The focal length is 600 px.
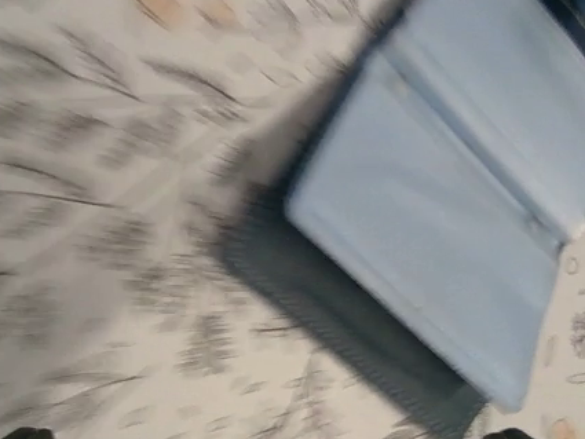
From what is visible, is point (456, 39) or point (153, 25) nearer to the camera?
point (153, 25)

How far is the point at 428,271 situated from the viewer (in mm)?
182

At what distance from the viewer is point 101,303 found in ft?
0.512

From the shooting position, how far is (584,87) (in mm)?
233

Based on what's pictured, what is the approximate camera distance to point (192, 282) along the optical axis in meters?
0.167

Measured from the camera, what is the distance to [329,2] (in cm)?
19.3

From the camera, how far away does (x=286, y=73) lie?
18.5cm

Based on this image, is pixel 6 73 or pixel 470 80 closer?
pixel 6 73

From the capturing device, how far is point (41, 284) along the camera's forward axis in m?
0.150

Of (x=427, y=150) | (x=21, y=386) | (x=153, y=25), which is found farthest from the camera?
(x=427, y=150)

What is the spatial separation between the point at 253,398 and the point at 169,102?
0.290ft

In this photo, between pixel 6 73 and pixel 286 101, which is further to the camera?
pixel 286 101

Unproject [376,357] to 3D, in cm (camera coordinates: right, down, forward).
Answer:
(2.6, 4.3, 18.7)

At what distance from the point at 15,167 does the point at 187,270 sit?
53 millimetres

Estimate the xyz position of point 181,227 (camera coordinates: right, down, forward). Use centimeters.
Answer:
(-3.2, 0.2, 16.7)

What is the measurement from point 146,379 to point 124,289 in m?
0.025

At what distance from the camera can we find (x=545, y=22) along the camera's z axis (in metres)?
0.228

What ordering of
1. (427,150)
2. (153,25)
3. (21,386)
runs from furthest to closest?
(427,150)
(153,25)
(21,386)

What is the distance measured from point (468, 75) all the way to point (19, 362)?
164mm

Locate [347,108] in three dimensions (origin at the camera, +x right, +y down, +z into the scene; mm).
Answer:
(16, -33, 180)

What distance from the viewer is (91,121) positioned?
0.523ft

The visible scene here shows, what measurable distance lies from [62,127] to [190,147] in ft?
0.115

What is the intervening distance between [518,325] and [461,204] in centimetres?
4.4
